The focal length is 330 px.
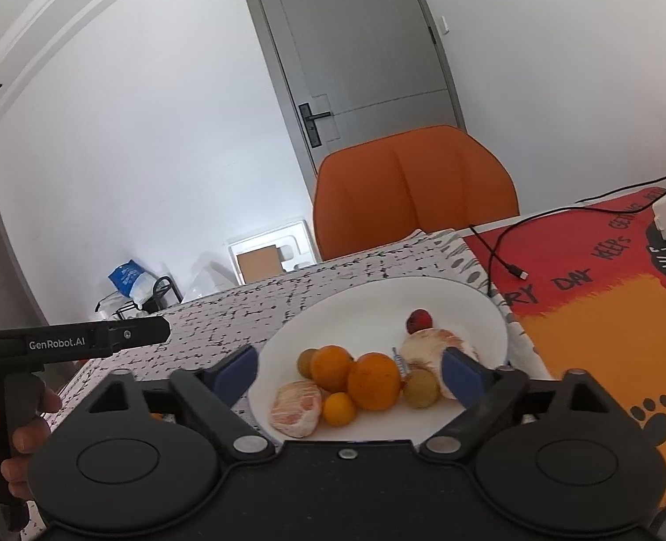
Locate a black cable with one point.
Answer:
[512, 270]

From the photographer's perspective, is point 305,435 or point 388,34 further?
point 388,34

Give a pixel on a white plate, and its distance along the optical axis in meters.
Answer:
[462,302], 0.270 meters

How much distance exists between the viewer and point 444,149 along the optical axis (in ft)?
2.399

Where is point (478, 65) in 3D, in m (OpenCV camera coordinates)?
(0.604, -0.870, 1.094)

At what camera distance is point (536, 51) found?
2.220ft

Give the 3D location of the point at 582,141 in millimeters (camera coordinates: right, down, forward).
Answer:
(680, -358, 657)

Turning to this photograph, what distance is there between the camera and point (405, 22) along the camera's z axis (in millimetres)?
1320

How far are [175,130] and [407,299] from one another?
1790 millimetres

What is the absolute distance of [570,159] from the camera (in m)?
0.753

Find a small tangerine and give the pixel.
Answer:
(338,408)

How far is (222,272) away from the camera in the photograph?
1.902 m

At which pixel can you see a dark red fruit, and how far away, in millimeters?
[419,320], 279 millimeters

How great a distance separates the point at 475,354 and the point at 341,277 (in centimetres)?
25.8

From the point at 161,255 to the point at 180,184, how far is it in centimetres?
49.1

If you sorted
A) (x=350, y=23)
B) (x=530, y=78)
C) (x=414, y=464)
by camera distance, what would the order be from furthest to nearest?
(x=350, y=23), (x=530, y=78), (x=414, y=464)

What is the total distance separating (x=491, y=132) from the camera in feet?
4.102

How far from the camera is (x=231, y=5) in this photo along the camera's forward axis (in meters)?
1.286

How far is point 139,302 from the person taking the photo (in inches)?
68.71

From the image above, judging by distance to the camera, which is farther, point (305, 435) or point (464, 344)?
point (464, 344)

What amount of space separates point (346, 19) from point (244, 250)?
139.2cm
